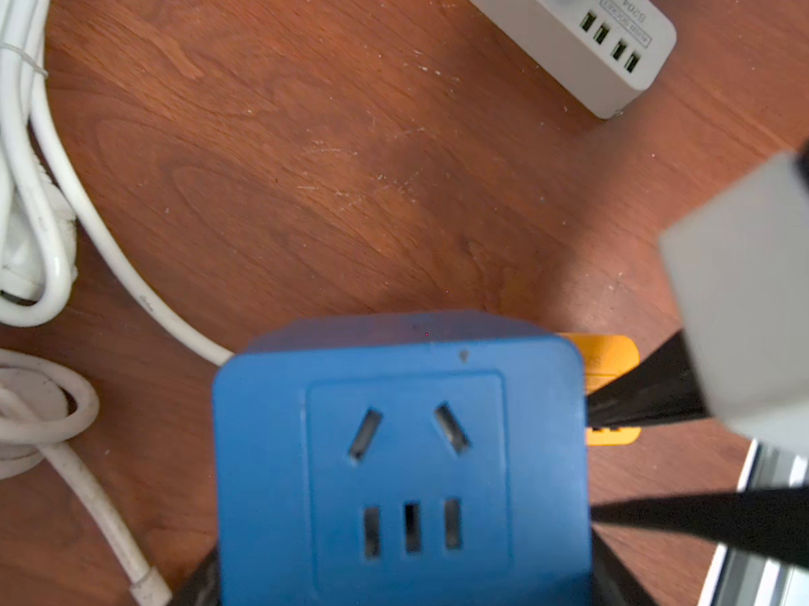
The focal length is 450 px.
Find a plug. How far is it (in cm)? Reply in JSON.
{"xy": [403, 476], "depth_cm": 7.0}
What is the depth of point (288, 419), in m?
0.069
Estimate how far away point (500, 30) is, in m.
0.256
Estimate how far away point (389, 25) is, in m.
0.242
